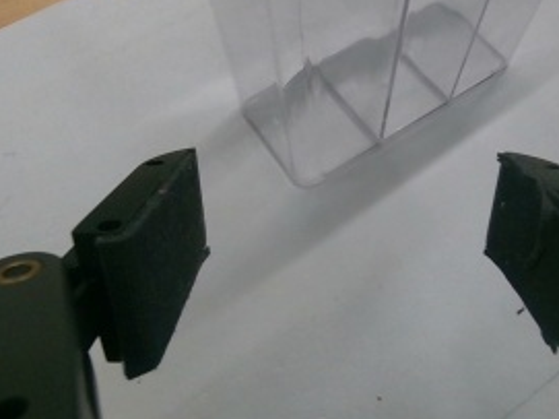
Figure out the depth difference between pixel column 100, row 102 and the closer pixel column 395, row 279
In centimeters, please. Answer: Pixel column 100, row 102 sits 5.4 cm further back.
closer one? pixel column 34, row 314 / pixel column 448, row 77 Answer: Pixel column 34, row 314, I think.
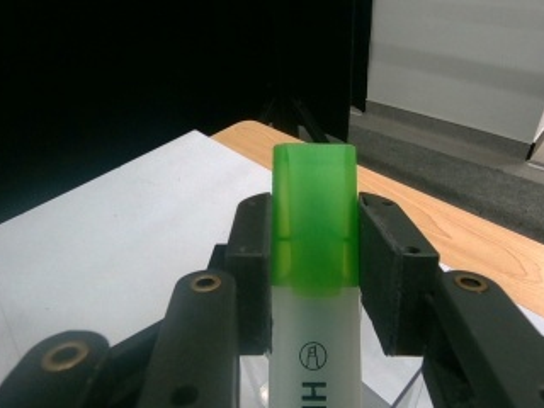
Figure out the depth difference between pixel column 362, row 84 and the closer pixel column 393, row 230
In centimeters, please. Answer: Pixel column 362, row 84 sits 173.9 cm further back.
closer one? pixel column 393, row 43 / pixel column 328, row 17 Answer: Pixel column 328, row 17, I think.
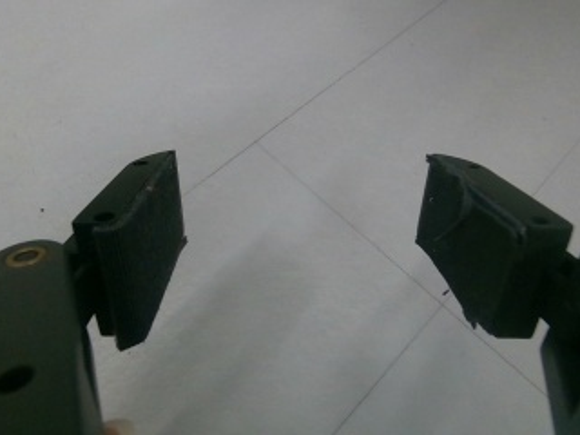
Figure out the depth difference between pixel column 187, row 180 and the closer pixel column 495, row 365
In centimeters, please. Answer: Pixel column 187, row 180 sits 2.5 cm further back.
closer one? pixel column 251, row 231 / pixel column 2, row 57 Answer: Pixel column 251, row 231, I think.
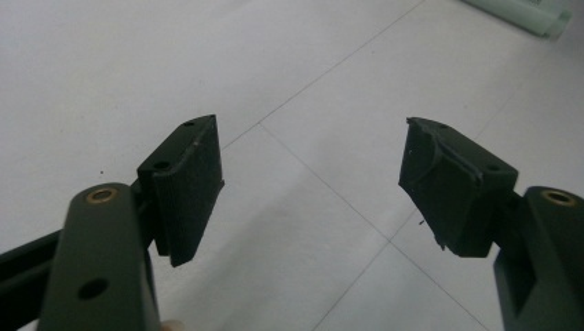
Figure out the depth difference between pixel column 186, row 244 and the closer pixel column 550, row 277
In centimeters, please. Answer: Pixel column 186, row 244 sits 3.2 cm further back.
closer one? pixel column 283, row 21 / pixel column 28, row 138 Answer: Pixel column 28, row 138, I think.
